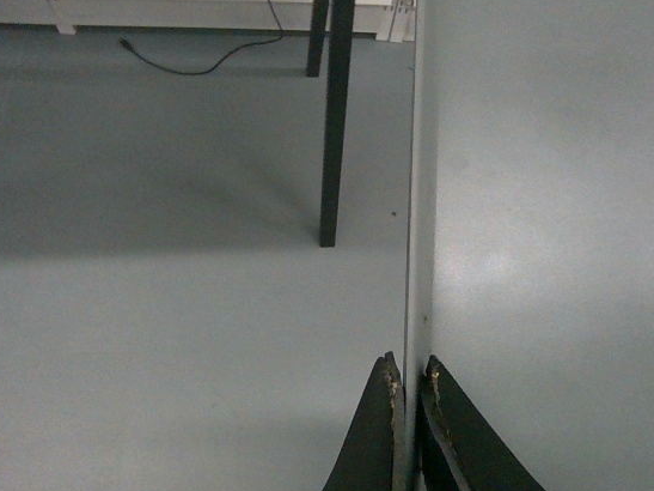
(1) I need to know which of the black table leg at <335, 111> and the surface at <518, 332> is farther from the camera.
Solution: the black table leg at <335, 111>
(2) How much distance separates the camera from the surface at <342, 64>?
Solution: 80.4 cm
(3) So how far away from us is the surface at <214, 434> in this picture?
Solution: 89.3 cm
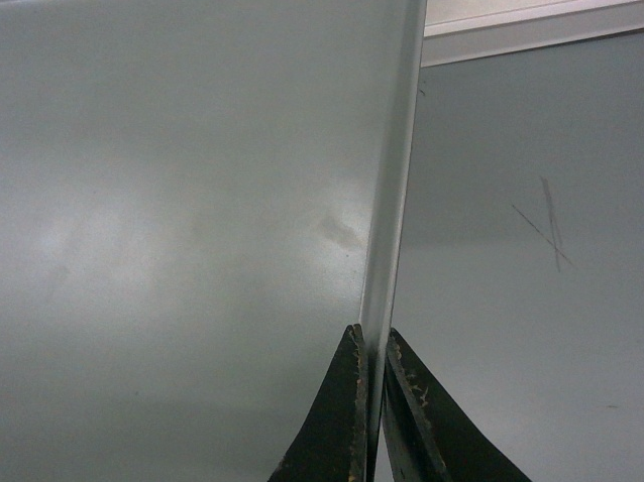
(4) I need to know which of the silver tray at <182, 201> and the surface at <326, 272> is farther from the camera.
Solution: the silver tray at <182, 201>
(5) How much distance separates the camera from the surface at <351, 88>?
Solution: 13.4 cm
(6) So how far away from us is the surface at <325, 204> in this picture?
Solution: 12.0 cm
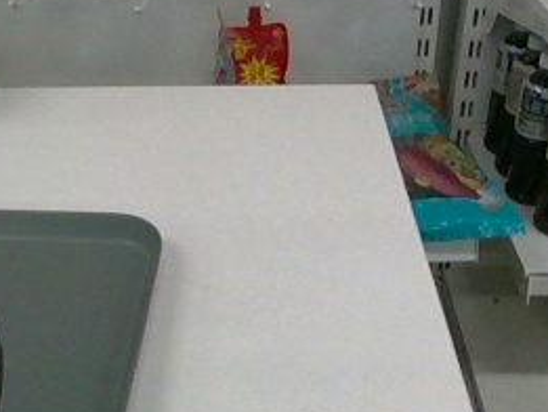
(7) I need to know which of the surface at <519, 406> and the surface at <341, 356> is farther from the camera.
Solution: the surface at <519, 406>
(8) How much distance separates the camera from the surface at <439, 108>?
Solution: 120.8 cm
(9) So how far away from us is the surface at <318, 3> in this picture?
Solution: 114.3 cm
